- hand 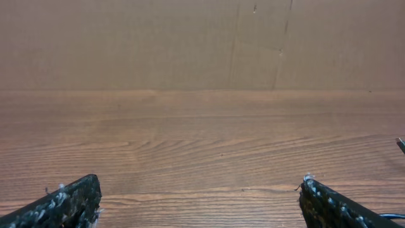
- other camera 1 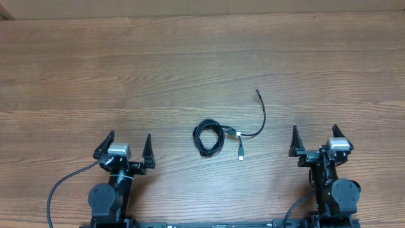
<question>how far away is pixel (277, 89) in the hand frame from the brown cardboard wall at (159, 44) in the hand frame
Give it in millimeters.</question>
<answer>Going straight from the brown cardboard wall at (159, 44) in the hand frame to pixel (277, 89) in the hand frame covers 382mm.</answer>
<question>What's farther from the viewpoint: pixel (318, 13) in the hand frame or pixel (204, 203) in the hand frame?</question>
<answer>Of the two, pixel (318, 13) in the hand frame and pixel (204, 203) in the hand frame, the farther is pixel (318, 13) in the hand frame.</answer>
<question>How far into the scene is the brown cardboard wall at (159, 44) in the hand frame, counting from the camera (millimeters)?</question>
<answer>The z-distance from the camera to the brown cardboard wall at (159, 44) in the hand frame is 557mm.</answer>
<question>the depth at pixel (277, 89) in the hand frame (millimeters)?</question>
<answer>The camera's distance to pixel (277, 89) in the hand frame comes out to 648mm.</answer>
